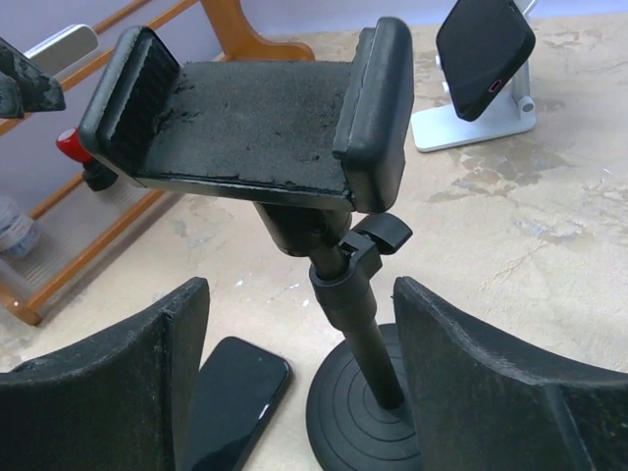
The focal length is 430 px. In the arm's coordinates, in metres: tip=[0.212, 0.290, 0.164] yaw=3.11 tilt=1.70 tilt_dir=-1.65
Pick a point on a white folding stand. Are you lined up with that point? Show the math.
White folding stand: pixel (443, 131)
Going straight down, the gripper lands at: (300, 285)
Error right in the image: about 0.099 m
Error up in the image: about 0.282 m
Image right, in the arm's axes = (cos(yaw), sin(yaw)) = (cos(3.11), sin(3.11)) = (-1.000, 0.032)
Image up, in the arm's axes = (-sin(yaw), cos(yaw)) = (-0.032, -1.000)
Move = error right * image right + error up * image up = 0.099 * (-1.000, 0.032) + 0.282 * (-0.032, -1.000) = (-0.108, -0.279) m
Goal = tip + move = (0.212, 0.290) + (-0.108, -0.279) = (0.104, 0.011) m
Length of the move = sqrt((-0.108)^2 + (-0.279)^2) = 0.299 m
Lined up (within 0.02 m)? 0.299 >= 0.02, so no
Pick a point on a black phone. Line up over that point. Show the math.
Black phone: pixel (486, 39)
Going straight down, the gripper lands at: (300, 285)
Error right in the image: about 0.136 m
Error up in the image: about 0.251 m
Image right, in the arm's axes = (cos(yaw), sin(yaw)) = (cos(3.11), sin(3.11)) = (-1.000, 0.032)
Image up, in the arm's axes = (-sin(yaw), cos(yaw)) = (-0.032, -1.000)
Move = error right * image right + error up * image up = 0.136 * (-1.000, 0.032) + 0.251 * (-0.032, -1.000) = (-0.144, -0.247) m
Goal = tip + move = (0.212, 0.290) + (-0.144, -0.247) = (0.068, 0.043) m
Length of the move = sqrt((-0.144)^2 + (-0.247)^2) = 0.286 m
Lined up before the move (within 0.02 m)? 0.286 >= 0.02, so no
